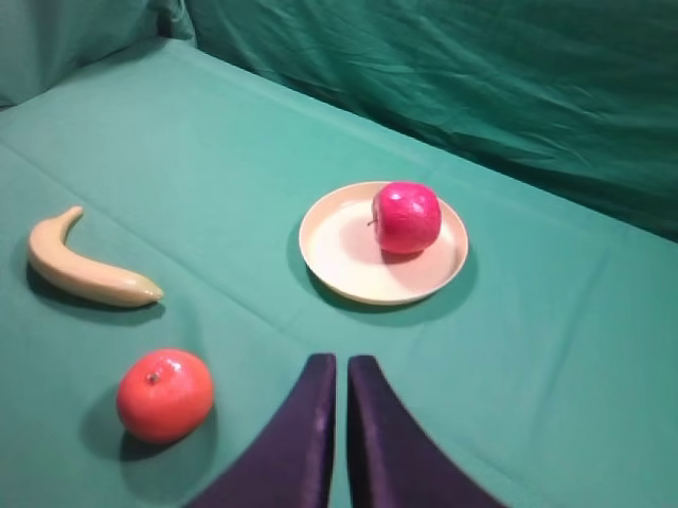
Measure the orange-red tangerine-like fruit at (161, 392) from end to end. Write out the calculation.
True size ≈ 7.2 cm
Endpoints: (134, 364), (196, 427)
Size in pixels = √((196 − 134)² + (427 − 364)²) = 88 px
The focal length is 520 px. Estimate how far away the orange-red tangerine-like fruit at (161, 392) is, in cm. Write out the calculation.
Depth = focal length × true size ÷ size in pixels = 520 × 7.2 ÷ 88 = 42.5 cm
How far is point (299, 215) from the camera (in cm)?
63.0
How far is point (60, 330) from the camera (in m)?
0.52
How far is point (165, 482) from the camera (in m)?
0.42
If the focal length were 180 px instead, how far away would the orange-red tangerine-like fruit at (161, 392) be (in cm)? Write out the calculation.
Depth = focal length × true size ÷ size in pixels = 180 × 7.2 ÷ 88 = 14.7 cm
